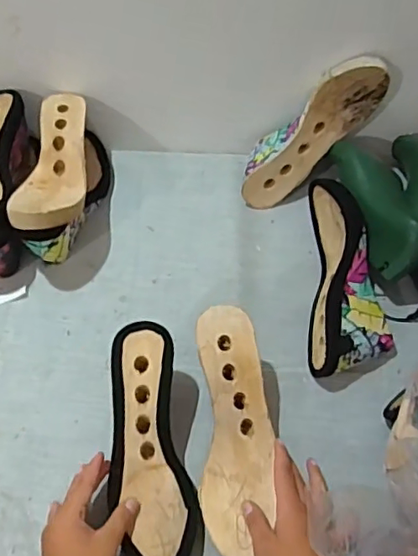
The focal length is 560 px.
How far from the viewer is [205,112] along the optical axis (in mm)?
752

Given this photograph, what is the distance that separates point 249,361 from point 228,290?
0.146 meters

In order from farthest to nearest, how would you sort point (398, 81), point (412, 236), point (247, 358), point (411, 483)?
point (398, 81) → point (412, 236) → point (247, 358) → point (411, 483)

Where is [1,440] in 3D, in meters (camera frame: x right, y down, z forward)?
(-0.222, 0.174, 0.607)

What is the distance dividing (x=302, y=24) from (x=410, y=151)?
0.217 meters

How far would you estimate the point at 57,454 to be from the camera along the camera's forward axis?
60.1 centimetres

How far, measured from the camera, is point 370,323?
627 mm

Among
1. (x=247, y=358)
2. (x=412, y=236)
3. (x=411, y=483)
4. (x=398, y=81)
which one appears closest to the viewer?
(x=411, y=483)

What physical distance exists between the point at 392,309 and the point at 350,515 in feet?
0.811

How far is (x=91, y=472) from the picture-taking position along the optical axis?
540 mm

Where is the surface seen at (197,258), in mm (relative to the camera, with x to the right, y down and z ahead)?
(-15, -25, 729)

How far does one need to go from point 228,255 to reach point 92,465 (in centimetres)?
31.0

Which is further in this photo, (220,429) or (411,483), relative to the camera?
(220,429)

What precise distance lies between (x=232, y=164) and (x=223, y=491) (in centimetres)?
45.2

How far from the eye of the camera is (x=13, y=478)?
0.584 meters

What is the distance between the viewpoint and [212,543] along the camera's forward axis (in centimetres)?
53.5

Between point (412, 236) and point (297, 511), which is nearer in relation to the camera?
point (297, 511)

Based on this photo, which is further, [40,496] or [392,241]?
[392,241]

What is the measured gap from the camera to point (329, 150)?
2.477ft

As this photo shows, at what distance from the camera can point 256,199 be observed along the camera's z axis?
0.761 metres

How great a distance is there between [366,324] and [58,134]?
17.51 inches

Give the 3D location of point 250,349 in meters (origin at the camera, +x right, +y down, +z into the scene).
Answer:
(0.042, 0.072, 0.569)

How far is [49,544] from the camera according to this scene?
48.9cm
